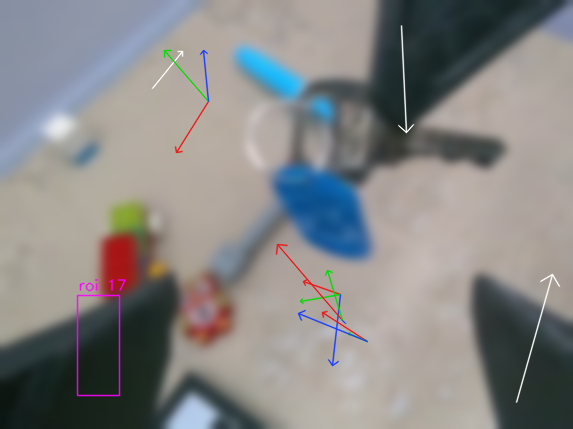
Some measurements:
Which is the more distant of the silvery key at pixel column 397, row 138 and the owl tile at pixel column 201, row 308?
It would be the owl tile.
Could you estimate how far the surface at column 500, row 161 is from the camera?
Its depth is about 59.4 cm.
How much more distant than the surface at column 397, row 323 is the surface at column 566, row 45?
By about 14.0 cm.
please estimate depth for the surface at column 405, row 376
Roughly 49.9 cm.
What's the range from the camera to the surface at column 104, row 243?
Looks like 54.0 cm.
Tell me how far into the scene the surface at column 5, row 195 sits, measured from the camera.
Estimated at 67.1 cm.
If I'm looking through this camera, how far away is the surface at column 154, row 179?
Depth: 65.1 cm.
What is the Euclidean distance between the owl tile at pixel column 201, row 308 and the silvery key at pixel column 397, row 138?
Roughly 45.9 cm in a straight line.
